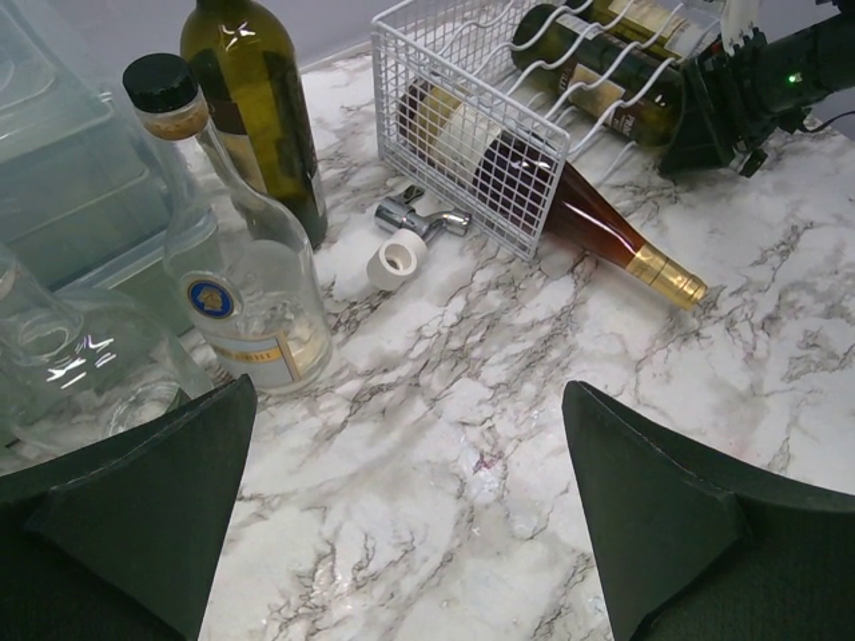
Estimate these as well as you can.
[request] Viewed from the camera, which direction does the gold cap at [651, 266] move if it trades places with the black cap at [158, 80]: right or left?
(A) left
(B) right
[reply] (A) left
[request] Would a block dropped immediately to the image-left of the gold cap at [651, 266] crowd the space between the gold cap at [651, 266] and the olive-green wine bottle at [235, 46]?
(A) no
(B) yes
[reply] (B) yes
[request] After exchanging the two side halves of this picture, would the right half contain the black cap at [158, 80]?
(A) no
(B) yes
[reply] (B) yes
[request] A robot reported the gold cap at [651, 266] as the more distant object compared with the black cap at [158, 80]. Was that report accurate?
(A) no
(B) yes
[reply] (B) yes
